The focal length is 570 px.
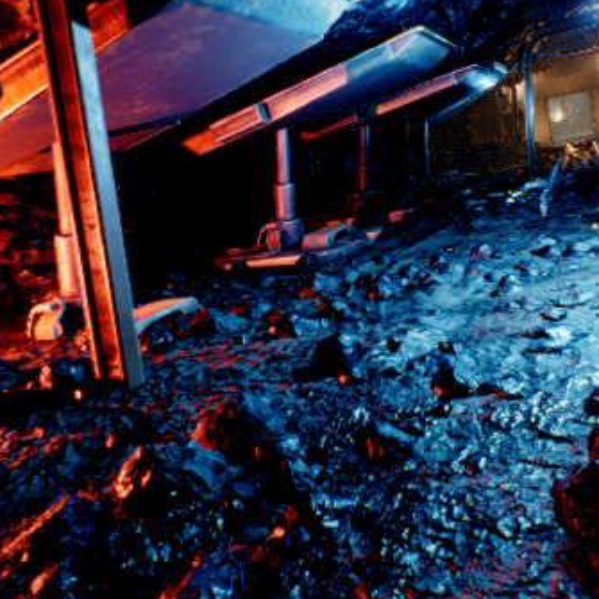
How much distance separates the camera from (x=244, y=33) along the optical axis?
10.8 ft

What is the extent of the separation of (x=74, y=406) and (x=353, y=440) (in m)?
1.43

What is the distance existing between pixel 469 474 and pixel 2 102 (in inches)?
121

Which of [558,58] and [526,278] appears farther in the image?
[558,58]

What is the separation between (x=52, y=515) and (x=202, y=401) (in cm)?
94

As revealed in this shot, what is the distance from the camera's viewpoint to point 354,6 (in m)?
4.72

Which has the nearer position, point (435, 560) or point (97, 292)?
point (435, 560)

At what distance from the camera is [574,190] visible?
9.10 m

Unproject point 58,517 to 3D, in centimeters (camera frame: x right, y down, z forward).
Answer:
(-72, 64, 192)

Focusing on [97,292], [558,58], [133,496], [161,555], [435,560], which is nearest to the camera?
[435,560]

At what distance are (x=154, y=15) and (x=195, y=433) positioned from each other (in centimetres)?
192

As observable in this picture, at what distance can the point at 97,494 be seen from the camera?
2219 mm

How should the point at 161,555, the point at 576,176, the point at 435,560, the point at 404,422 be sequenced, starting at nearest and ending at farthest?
the point at 435,560 < the point at 161,555 < the point at 404,422 < the point at 576,176

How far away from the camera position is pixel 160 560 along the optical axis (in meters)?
1.86

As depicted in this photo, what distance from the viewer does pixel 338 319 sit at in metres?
3.66

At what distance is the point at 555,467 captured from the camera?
186cm

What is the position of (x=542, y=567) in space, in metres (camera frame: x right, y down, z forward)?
(0.60, 0.64, 1.47)

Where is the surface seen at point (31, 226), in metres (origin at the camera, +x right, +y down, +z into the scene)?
(-3.00, -0.88, 6.63)

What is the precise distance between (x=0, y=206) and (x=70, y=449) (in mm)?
4769

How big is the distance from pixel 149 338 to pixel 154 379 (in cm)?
48

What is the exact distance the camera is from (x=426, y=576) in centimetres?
155

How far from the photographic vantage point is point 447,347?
115 inches

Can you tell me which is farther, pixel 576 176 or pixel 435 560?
pixel 576 176
